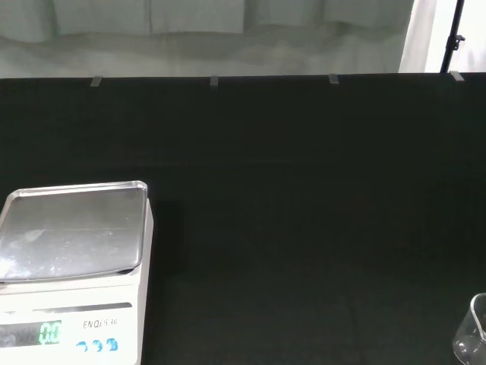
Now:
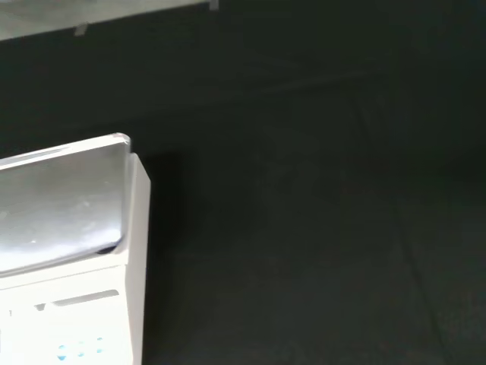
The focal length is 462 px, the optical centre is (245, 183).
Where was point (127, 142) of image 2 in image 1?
[144, 188]
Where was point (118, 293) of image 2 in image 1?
[131, 306]
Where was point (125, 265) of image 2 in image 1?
[138, 285]
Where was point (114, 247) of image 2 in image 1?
[131, 270]
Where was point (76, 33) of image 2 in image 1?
[92, 84]
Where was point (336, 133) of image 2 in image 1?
[305, 204]
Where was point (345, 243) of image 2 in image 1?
[305, 290]
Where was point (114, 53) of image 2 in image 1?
[126, 108]
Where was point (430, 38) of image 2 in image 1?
[383, 141]
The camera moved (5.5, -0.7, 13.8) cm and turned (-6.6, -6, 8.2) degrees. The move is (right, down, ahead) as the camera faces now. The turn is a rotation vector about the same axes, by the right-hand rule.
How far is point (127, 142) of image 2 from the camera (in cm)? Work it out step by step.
Match in image 1: (144, 188)
Lens distortion: small
With the camera's turn undone = (144, 188) rotated by (6.6, 6, -8.2) degrees = (191, 146)
Shift in x = 191 - 127 = 64 px
Pixels from centre = 191 - 245 = -54 px
Depth = (focal length * move right - pixels from centre * move ahead) / shift = (462 * 5.5 - (-54) * 13.8) / 64 = (2541 - (-745.2)) / 64 = 3286.2 / 64 = 51.3 cm
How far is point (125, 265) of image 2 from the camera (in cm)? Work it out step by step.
Match in image 1: (138, 285)
Lens distortion: small
With the camera's turn undone = (138, 285) rotated by (6.6, 6, -8.2) degrees = (201, 239)
Shift in x = 201 - 125 = 76 px
Pixels from centre = 201 - 245 = -44 px
Depth = (focal length * move right - pixels from centre * move ahead) / shift = (462 * 5.5 - (-44) * 13.8) / 76 = (2541 - (-607.2)) / 76 = 3148.2 / 76 = 41.4 cm
